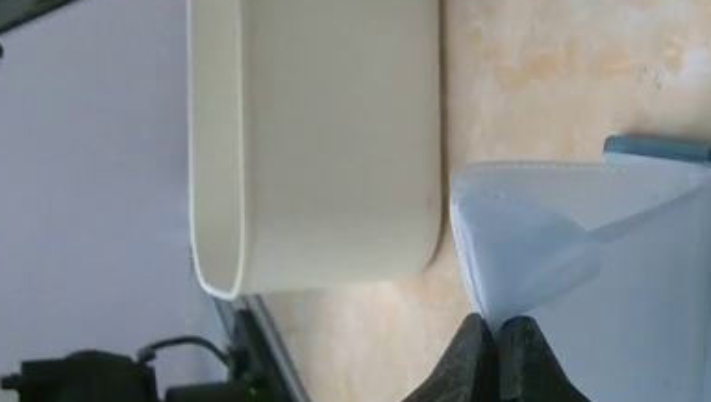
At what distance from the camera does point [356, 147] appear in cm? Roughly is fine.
30 cm
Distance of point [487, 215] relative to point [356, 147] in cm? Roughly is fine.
16 cm
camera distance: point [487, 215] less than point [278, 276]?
yes
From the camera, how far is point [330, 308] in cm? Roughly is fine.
46 cm
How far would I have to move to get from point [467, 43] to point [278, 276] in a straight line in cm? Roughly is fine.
11 cm
